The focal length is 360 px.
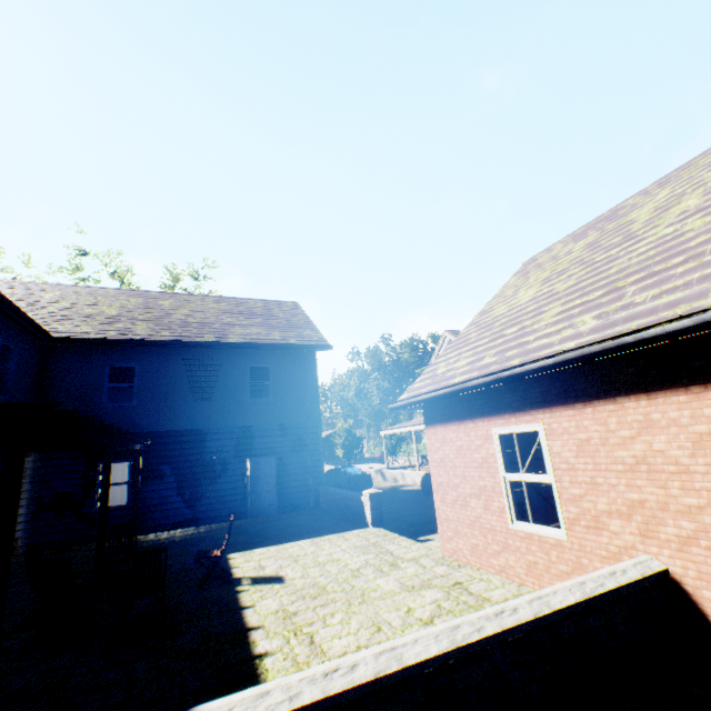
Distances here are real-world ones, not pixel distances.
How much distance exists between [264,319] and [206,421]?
633 centimetres

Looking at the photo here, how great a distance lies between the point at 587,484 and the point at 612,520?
1.50ft

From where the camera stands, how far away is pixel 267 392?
25062 millimetres

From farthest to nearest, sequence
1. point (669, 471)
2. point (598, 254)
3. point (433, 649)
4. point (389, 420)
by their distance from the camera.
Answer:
point (389, 420)
point (598, 254)
point (669, 471)
point (433, 649)

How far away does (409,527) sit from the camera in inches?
476

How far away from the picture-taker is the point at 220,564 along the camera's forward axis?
26.3 feet

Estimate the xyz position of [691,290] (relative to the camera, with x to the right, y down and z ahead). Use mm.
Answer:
(3554, -687, 3760)

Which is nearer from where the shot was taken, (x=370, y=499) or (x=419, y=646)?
(x=419, y=646)

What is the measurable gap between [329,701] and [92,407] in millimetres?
13834

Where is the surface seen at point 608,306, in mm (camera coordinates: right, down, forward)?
(3438, -672, 4836)

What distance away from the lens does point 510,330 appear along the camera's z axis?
695cm

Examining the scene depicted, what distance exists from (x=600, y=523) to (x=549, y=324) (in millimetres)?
2918

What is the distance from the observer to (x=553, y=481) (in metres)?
5.08

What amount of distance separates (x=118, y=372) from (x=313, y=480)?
47.7 feet

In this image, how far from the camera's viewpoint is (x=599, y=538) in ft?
14.8

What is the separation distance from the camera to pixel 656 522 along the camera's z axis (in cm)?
394

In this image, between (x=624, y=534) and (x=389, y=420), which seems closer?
(x=624, y=534)

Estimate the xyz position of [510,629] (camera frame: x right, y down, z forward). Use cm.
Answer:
(128, 227, 294)

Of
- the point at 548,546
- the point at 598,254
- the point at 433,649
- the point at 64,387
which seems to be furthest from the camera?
the point at 64,387

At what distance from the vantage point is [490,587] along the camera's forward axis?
557cm

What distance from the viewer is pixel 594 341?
171 inches

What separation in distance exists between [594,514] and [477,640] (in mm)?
2744

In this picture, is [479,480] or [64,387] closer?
[479,480]
